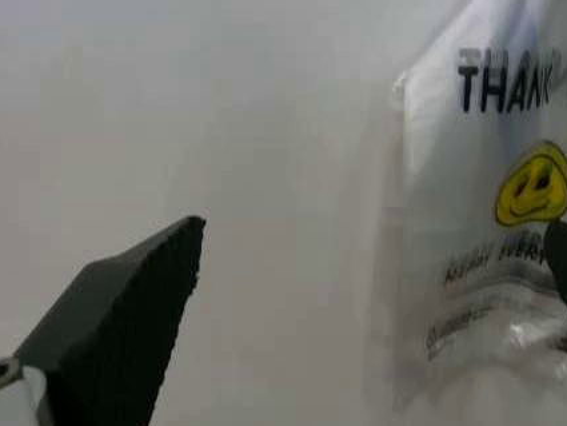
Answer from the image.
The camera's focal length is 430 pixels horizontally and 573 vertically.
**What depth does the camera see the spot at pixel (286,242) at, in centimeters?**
47.3 centimeters.

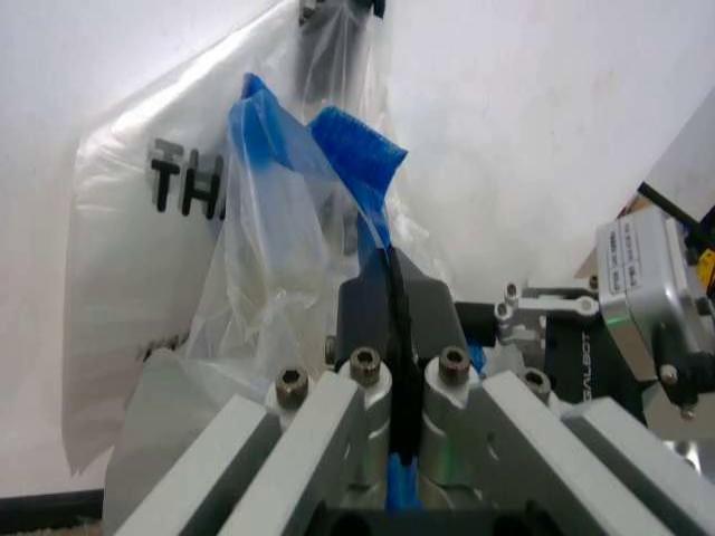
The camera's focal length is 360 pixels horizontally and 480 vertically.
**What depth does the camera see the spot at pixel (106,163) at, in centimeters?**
24.4 centimeters.

